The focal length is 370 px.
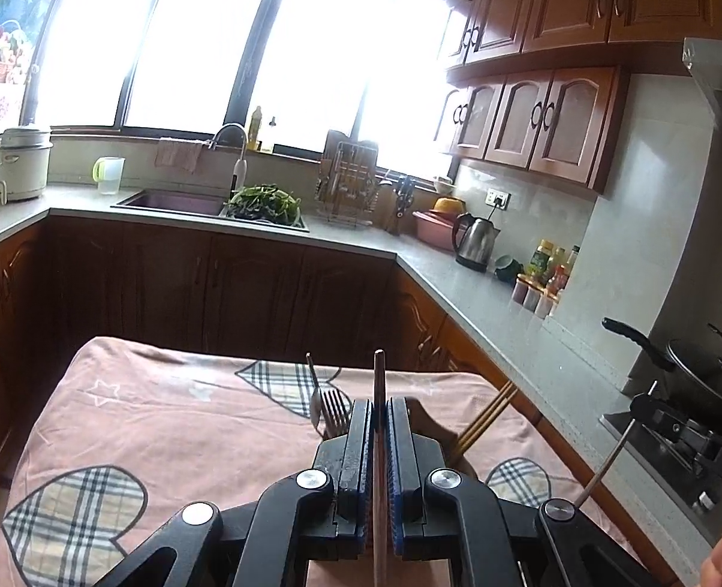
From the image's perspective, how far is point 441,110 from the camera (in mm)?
1825

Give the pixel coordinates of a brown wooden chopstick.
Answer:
(378, 490)

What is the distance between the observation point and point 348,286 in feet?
4.84

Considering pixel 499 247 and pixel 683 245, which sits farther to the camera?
pixel 499 247

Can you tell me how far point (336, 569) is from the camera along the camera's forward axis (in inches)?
12.19

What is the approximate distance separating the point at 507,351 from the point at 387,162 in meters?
1.54

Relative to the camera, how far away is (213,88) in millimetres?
1674

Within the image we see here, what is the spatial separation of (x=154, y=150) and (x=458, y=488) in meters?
1.96

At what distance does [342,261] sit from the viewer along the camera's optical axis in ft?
4.69

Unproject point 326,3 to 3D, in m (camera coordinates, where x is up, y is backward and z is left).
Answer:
(1.650, -1.617, 0.211)

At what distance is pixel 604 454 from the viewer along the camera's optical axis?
0.50 metres

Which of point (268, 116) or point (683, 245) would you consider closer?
point (683, 245)

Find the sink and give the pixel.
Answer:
(183, 202)

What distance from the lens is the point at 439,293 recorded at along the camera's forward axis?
112.3cm

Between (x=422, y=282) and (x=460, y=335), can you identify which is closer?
(x=460, y=335)

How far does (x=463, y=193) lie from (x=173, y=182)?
1600mm

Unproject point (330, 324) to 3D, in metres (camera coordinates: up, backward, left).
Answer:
(-0.128, -1.527, 0.126)

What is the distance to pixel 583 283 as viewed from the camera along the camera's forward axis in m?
0.96

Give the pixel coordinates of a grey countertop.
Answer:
(483, 292)

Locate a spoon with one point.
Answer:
[314,395]

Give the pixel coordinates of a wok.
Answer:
(710, 376)

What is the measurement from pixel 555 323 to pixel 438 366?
0.40 m
